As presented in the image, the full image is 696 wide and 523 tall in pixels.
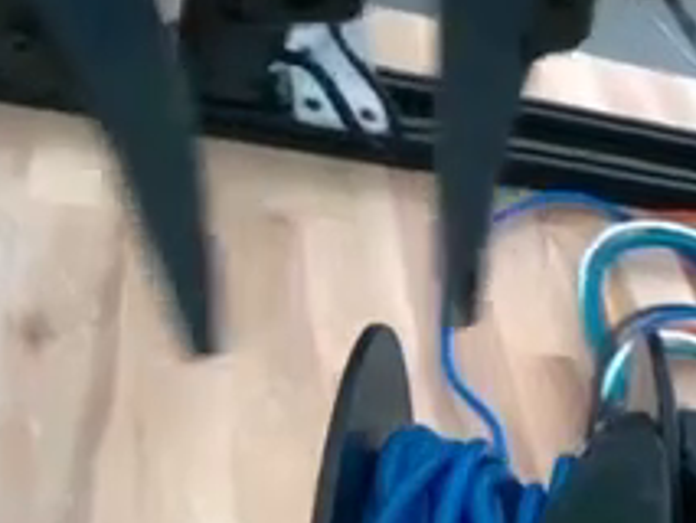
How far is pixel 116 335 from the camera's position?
463 millimetres

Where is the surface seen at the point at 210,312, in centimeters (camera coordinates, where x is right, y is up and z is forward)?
(-1.7, -0.7, 14.6)

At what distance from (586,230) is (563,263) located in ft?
0.133

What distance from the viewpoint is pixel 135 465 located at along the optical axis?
41.6cm

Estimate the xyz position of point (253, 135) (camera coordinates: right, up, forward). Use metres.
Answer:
(-0.047, 0.068, 0.589)

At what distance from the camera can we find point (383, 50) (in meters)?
0.685

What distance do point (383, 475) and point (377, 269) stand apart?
425 millimetres

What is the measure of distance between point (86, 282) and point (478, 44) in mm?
354

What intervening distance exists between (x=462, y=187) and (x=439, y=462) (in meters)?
0.052

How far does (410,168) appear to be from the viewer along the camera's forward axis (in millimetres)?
605

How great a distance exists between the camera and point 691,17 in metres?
2.922

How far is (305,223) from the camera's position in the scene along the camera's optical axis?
1.792ft

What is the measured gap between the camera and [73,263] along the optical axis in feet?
1.603

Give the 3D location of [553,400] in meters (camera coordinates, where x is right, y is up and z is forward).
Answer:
(0.098, -0.066, 0.491)

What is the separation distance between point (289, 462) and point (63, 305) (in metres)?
0.118

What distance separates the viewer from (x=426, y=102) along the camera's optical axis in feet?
2.077

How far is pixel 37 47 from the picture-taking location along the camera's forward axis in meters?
0.188
